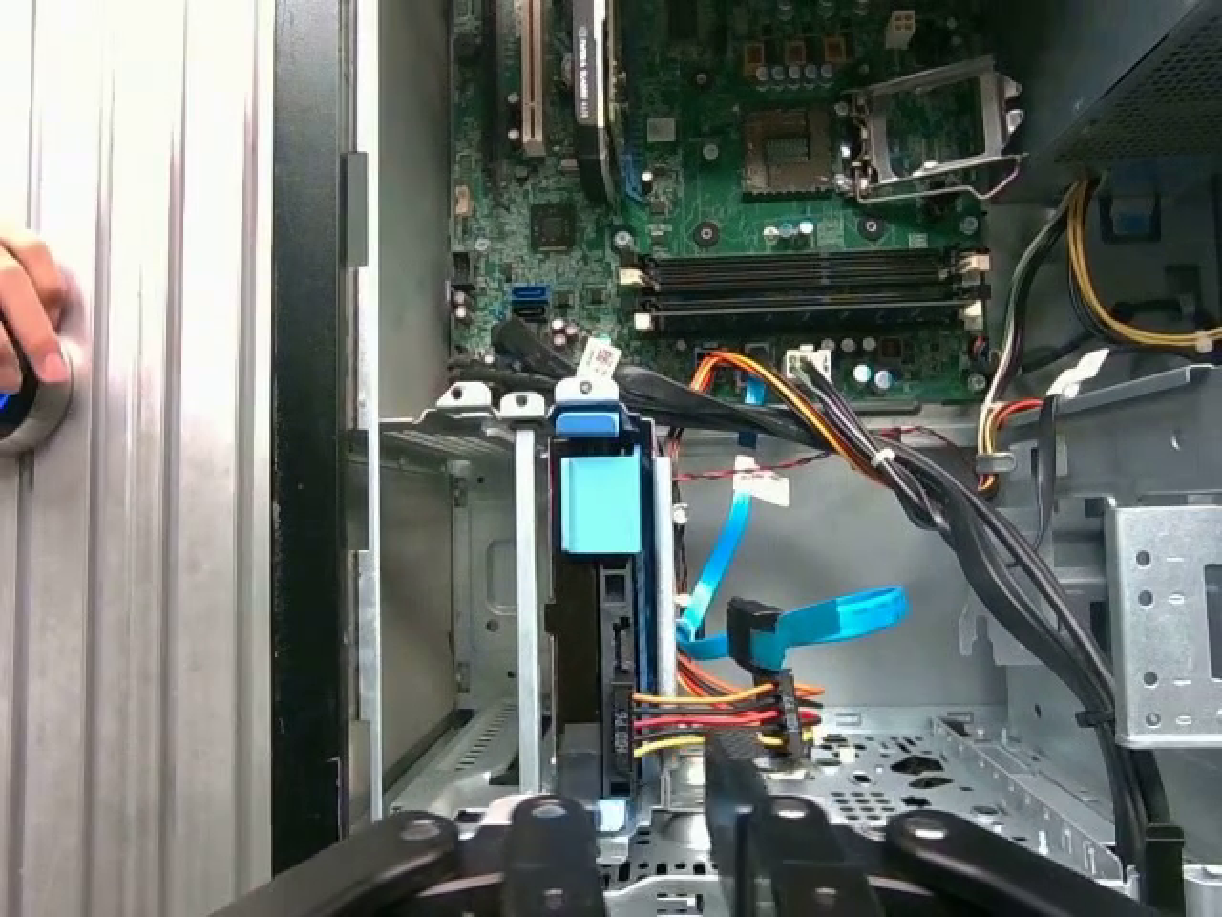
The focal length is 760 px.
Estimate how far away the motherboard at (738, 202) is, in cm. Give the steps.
Physical span ~ 24.6 cm
Edge pixels: (453, 200), (982, 204)
Span in pixels = sqrt((982 - 453)**2 + (204 - 200)**2) = 529 px
Depth = focal length * physical span / span in pixels = 760 * 24.6 / 529 = 35.3 cm
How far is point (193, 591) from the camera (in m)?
0.383
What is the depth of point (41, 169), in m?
0.404
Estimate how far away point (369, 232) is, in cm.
20.7
